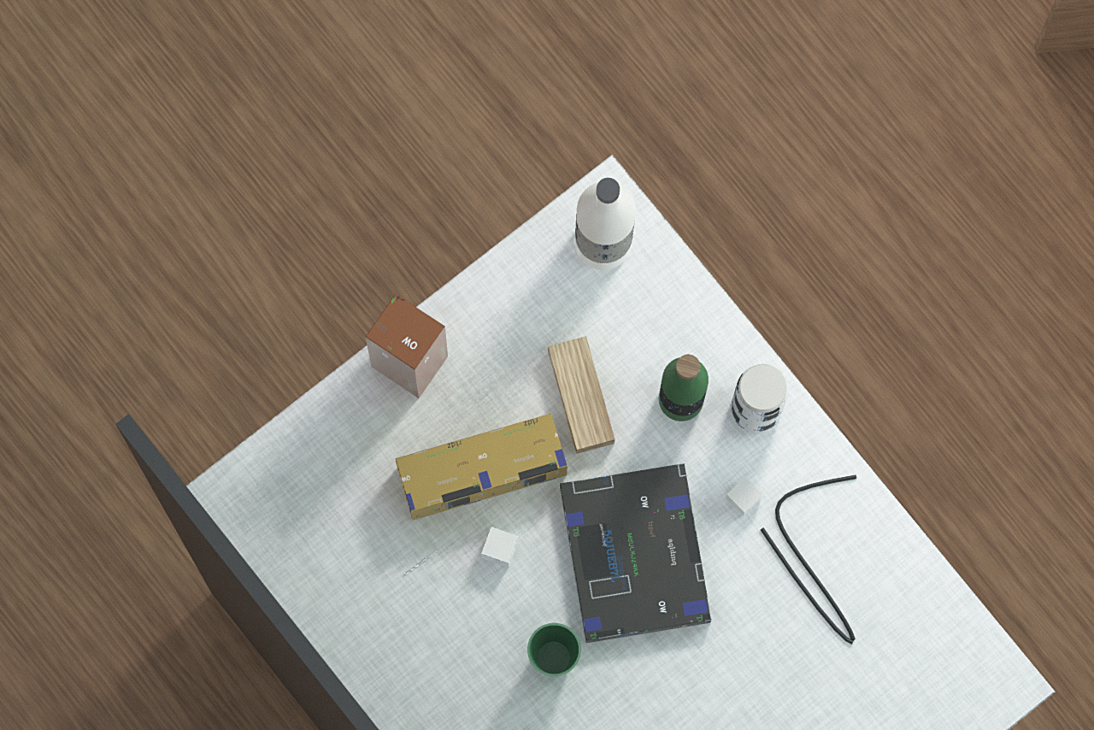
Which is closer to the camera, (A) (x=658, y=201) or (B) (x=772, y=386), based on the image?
(B) (x=772, y=386)

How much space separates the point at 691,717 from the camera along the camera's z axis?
518.8cm

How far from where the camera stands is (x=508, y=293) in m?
5.294

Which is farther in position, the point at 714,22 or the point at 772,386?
the point at 714,22

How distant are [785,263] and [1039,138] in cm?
45.1

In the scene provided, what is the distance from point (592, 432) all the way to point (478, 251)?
1.081 meters

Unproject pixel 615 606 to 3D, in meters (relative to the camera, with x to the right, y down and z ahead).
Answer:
(0.089, 0.313, 5.185)

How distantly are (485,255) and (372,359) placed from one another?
22.2cm

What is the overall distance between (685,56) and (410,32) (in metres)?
0.435

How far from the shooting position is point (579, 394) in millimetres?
5233

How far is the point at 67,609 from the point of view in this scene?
6147mm

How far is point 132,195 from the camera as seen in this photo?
20.577ft

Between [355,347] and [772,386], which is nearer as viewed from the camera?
[772,386]

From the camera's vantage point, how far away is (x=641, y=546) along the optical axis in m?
5.200

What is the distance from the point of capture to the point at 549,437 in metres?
5.183

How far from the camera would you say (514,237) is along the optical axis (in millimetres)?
5308

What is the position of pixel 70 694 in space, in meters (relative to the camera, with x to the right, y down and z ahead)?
(-0.729, 0.504, 6.122)

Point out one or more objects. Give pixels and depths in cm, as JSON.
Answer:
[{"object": "box", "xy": [635, 553], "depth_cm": 519.8}, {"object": "cube", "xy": [744, 497], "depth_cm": 521.0}]
